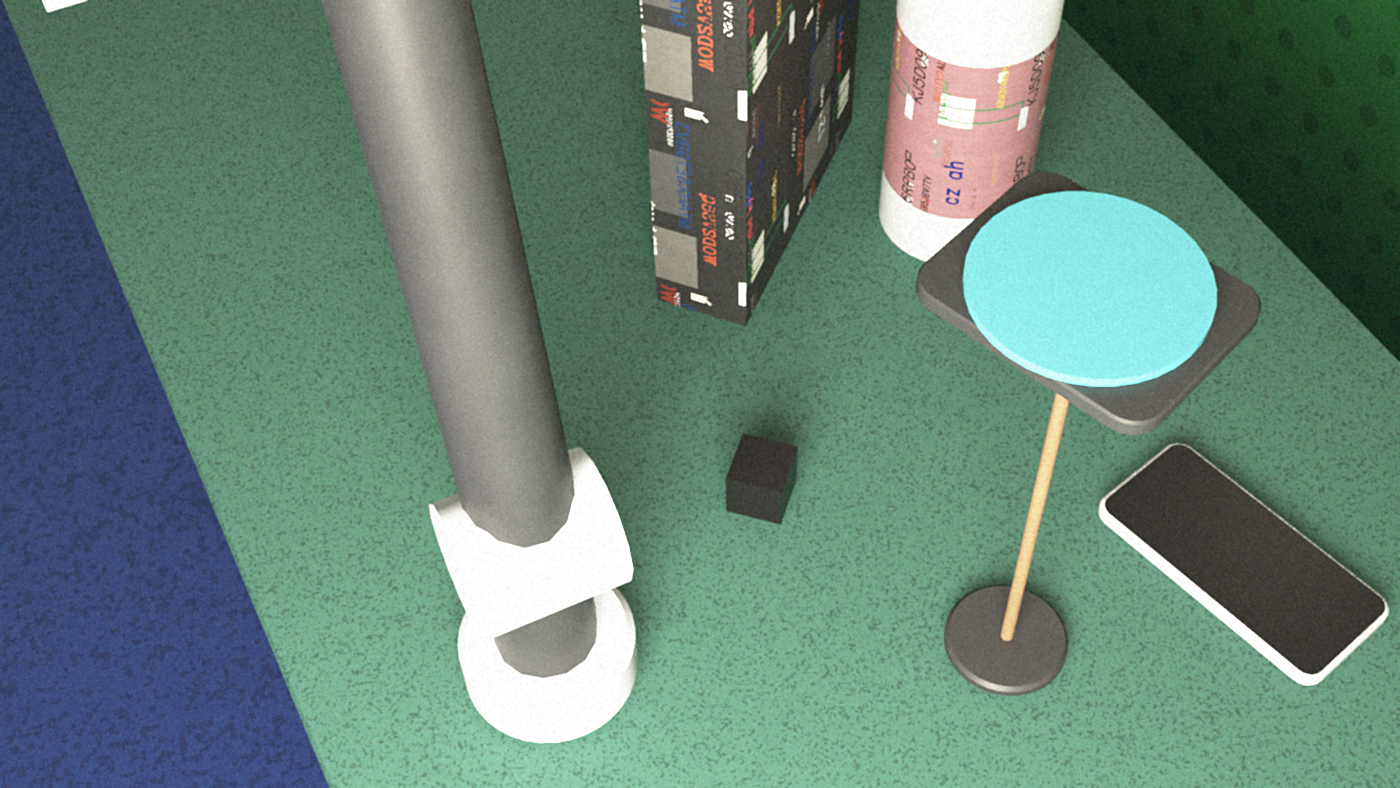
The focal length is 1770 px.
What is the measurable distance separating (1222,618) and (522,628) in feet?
1.169

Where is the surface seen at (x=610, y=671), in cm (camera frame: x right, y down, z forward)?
(-4.3, 13.3, 85.0)

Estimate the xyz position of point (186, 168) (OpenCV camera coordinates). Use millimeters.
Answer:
(-322, -142, 1114)

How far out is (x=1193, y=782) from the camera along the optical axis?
2.780 feet

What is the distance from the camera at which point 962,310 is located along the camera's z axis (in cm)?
67.6

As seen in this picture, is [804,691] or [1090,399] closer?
[1090,399]

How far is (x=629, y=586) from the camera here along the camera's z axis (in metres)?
0.920

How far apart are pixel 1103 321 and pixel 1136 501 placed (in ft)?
0.966

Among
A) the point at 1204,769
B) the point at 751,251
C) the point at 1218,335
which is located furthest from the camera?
the point at 751,251

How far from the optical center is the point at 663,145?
93.6 centimetres

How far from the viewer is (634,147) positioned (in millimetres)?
1118

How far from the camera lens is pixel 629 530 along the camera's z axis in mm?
941

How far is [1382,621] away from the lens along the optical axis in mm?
893

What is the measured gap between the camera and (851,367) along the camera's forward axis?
1.006 metres

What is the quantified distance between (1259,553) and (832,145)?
0.363 m

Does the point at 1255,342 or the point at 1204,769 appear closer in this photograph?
the point at 1204,769

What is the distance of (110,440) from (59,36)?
985mm
